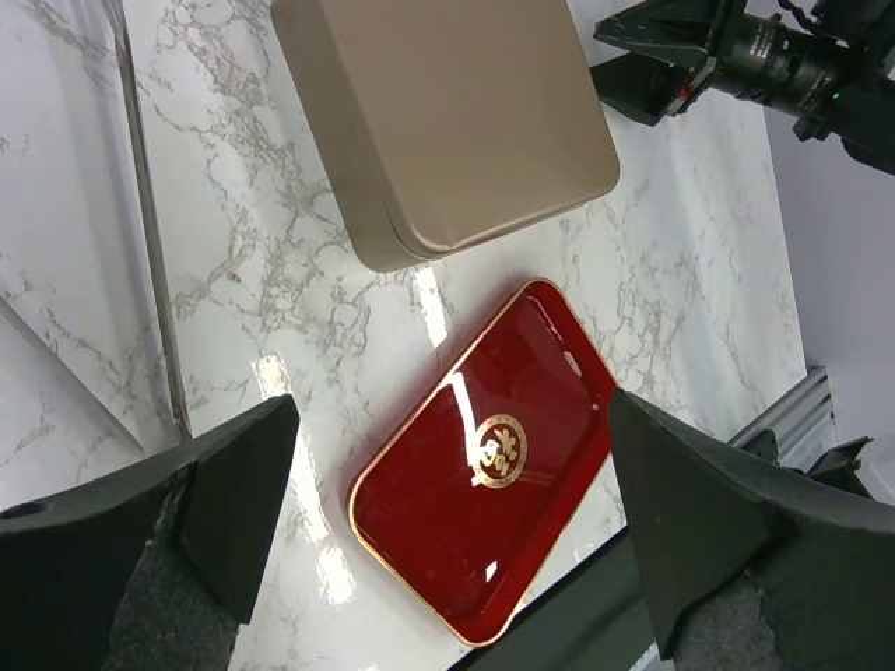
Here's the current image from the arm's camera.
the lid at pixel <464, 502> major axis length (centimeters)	23.5
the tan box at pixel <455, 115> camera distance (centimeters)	31.7
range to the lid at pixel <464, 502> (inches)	15.5
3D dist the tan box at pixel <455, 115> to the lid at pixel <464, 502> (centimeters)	25.9
